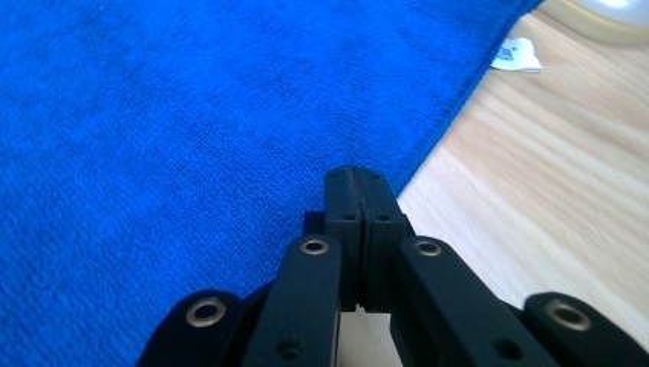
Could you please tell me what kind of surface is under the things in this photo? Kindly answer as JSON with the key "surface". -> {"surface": "light wood-grain surface"}
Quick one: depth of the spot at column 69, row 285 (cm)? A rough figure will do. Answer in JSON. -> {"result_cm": 9}
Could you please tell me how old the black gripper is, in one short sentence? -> I can't tell the gripper's age from the photo.
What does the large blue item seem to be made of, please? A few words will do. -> Soft, textured fabric
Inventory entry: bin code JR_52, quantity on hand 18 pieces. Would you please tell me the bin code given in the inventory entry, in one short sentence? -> The bin code is JR_52.
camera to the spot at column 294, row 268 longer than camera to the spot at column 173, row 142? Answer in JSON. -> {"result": false}
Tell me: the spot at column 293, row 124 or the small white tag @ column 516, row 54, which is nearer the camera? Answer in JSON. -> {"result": "spot at column 293, row 124"}
